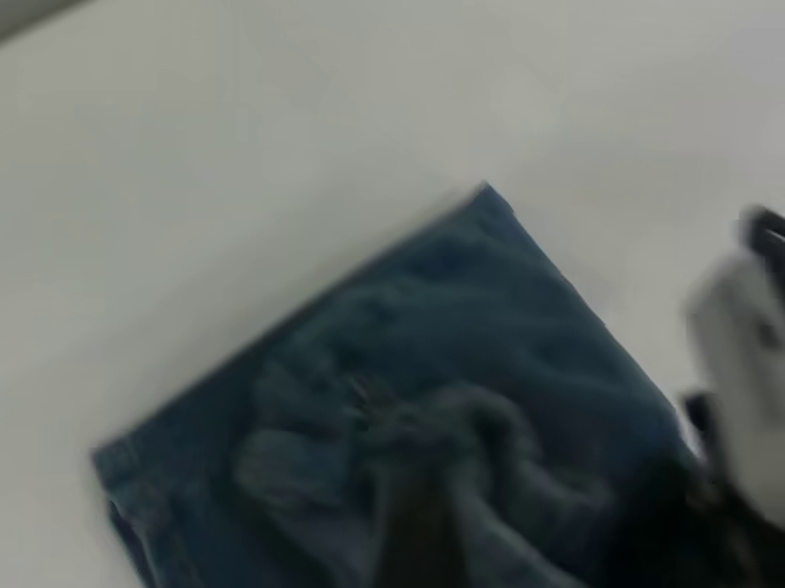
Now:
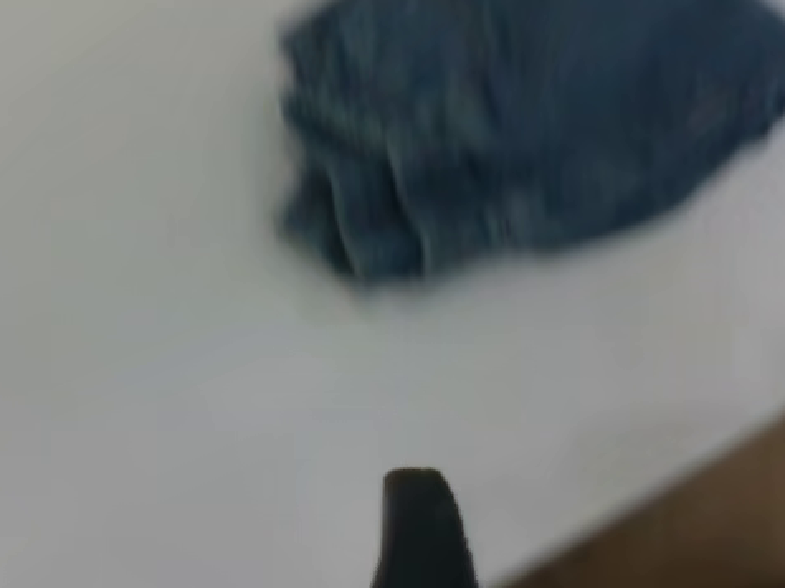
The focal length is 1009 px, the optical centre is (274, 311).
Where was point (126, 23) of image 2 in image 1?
out of view
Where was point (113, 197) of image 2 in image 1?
out of view
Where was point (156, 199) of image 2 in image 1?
out of view
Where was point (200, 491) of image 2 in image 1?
out of view
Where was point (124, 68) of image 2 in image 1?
out of view
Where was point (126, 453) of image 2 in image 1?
out of view
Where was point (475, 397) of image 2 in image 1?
out of view
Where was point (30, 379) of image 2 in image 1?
out of view
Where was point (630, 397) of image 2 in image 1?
out of view
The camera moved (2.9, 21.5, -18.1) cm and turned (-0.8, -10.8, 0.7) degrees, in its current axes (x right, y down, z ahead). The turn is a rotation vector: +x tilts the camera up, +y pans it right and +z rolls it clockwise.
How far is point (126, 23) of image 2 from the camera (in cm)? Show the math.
In image 1: out of view, so can't triangulate
Estimated depth ≈ 62.6 cm
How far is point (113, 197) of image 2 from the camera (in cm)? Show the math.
In image 1: out of view, so can't triangulate
Estimated depth ≈ 58.0 cm
